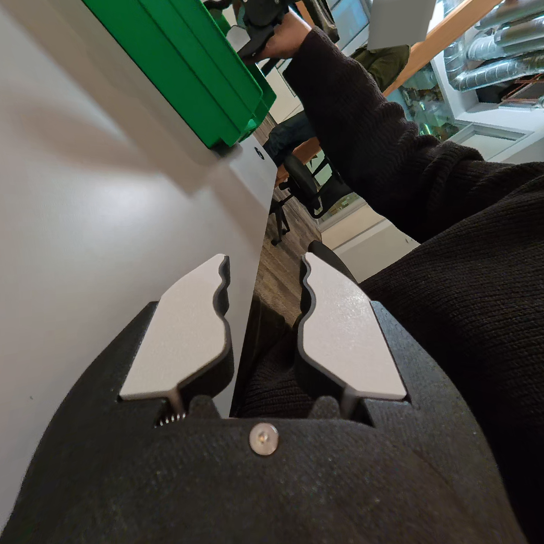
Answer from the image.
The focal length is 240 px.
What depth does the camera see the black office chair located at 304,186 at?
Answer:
About 1.981 m
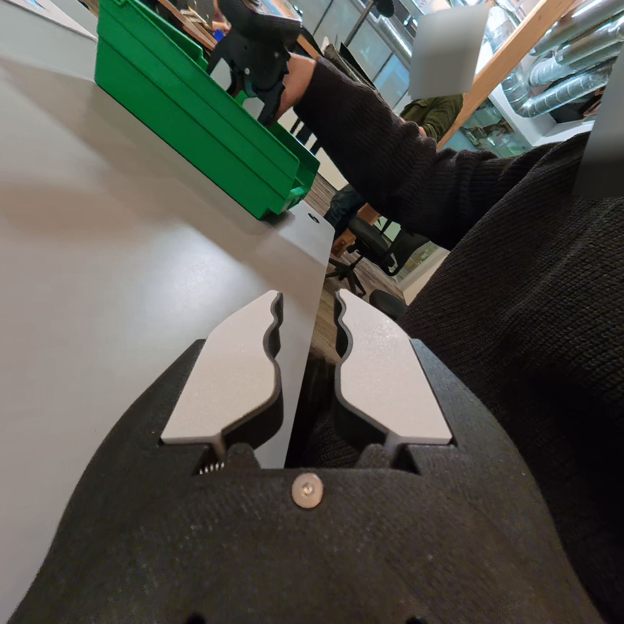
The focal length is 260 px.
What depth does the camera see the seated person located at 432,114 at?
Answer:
About 1.663 m
